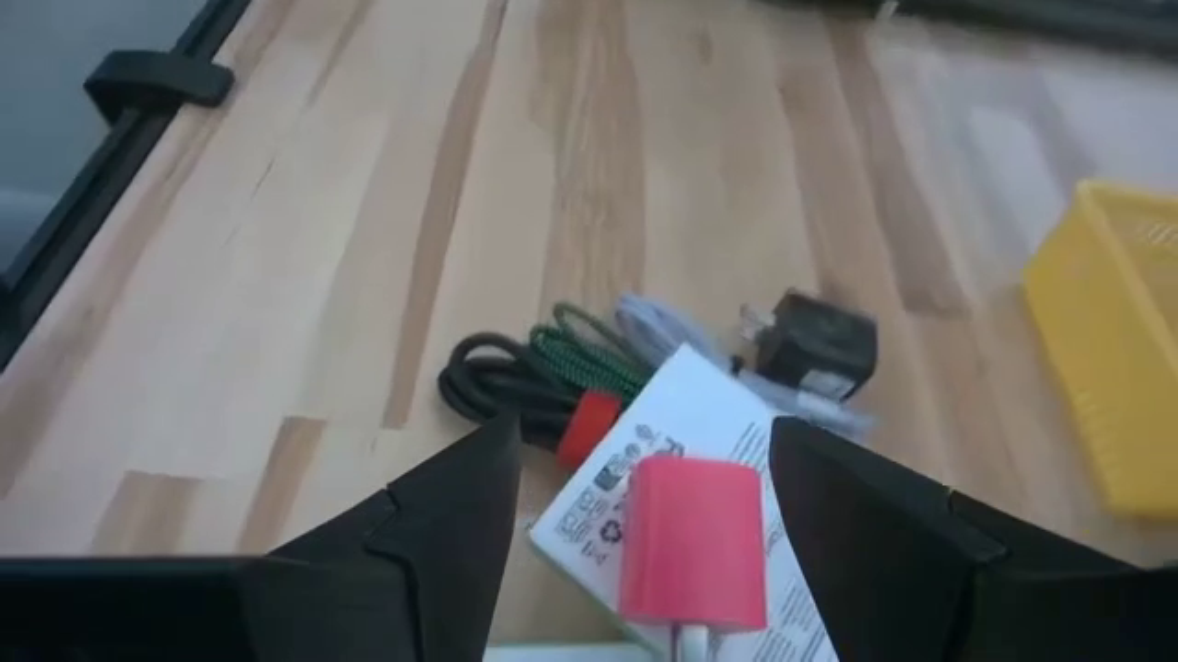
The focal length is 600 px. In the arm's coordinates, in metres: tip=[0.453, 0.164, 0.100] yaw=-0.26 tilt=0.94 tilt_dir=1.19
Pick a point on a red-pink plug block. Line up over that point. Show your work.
Red-pink plug block: at (692, 558)
Going straight down, the gripper lands at: (588, 537)
Error right in the image ≈ 0.020 m
Error up in the image ≈ -0.012 m
Image right, in the arm's axes = (cos(yaw), sin(yaw)) = (cos(-0.26), sin(-0.26)) = (0.966, -0.257)
Image up, in the arm's axes = (-sin(yaw), cos(yaw)) = (0.257, 0.966)
Move = error right * image right + error up * image up = 0.020 * (0.966, -0.257) + (-0.012) * (0.257, 0.966) = (0.016, -0.017) m
Goal = tip + move = (0.453, 0.164) + (0.016, -0.017) = (0.469, 0.147) m
Length of the move = sqrt(0.016^2 + (-0.017)^2) = 0.023 m
Lined up to begin with (within 0.02 m)? 0.023 >= 0.02, so no
